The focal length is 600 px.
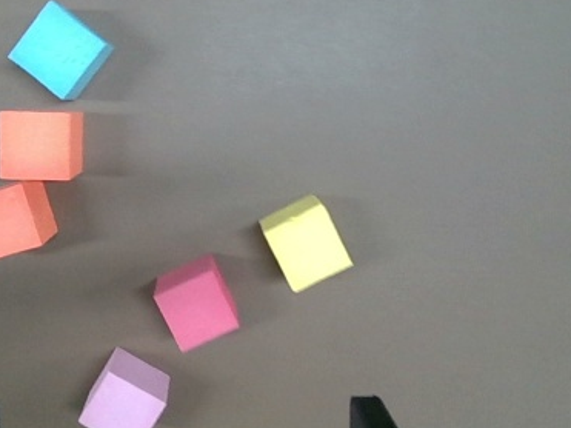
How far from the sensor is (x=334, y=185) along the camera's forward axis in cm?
59.4

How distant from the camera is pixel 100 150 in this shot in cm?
55.9

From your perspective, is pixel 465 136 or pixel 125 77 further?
pixel 465 136

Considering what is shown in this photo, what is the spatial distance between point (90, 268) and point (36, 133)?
15.4cm

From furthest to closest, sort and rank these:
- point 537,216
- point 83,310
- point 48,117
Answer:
1. point 537,216
2. point 83,310
3. point 48,117

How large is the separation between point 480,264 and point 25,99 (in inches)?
18.84

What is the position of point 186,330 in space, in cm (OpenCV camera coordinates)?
(-9.0, 10.6, 54.1)

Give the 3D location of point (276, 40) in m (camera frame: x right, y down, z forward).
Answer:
(-0.009, -0.164, 0.560)

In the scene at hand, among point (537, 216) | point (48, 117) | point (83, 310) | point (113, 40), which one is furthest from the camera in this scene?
point (537, 216)

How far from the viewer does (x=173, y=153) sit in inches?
22.38

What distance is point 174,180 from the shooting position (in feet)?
1.88

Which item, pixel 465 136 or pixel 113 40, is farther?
pixel 465 136

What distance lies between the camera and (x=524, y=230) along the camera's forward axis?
626 millimetres

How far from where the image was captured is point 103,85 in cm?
54.8

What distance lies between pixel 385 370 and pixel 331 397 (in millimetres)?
63

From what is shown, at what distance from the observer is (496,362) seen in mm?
652

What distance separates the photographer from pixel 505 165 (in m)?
0.61

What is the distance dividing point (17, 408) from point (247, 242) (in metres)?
0.29

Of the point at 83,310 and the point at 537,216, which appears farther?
the point at 537,216

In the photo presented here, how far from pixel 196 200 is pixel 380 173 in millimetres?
183

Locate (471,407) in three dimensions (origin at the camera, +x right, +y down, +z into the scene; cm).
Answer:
(19.3, 20.2, 65.8)

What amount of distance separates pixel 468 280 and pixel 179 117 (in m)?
0.33

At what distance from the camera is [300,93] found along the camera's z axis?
0.57 meters
